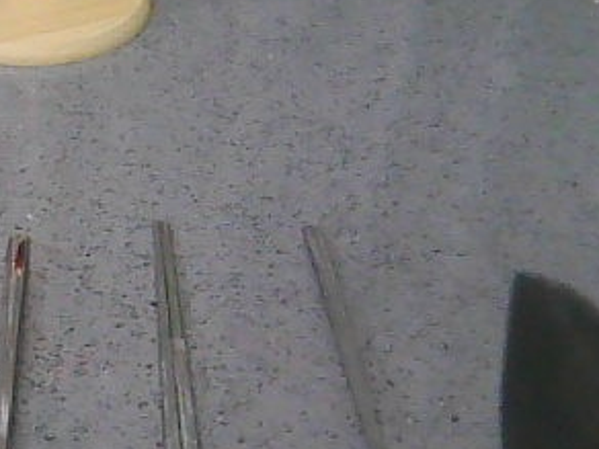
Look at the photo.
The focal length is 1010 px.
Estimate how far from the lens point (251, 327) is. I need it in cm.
~42.8 centimetres

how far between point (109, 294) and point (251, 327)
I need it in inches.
~2.4 inches

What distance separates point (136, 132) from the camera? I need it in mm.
~522 millimetres

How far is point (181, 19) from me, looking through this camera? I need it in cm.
~61.7 centimetres

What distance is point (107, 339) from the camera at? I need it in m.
~0.413 metres

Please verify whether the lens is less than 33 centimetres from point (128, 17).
no

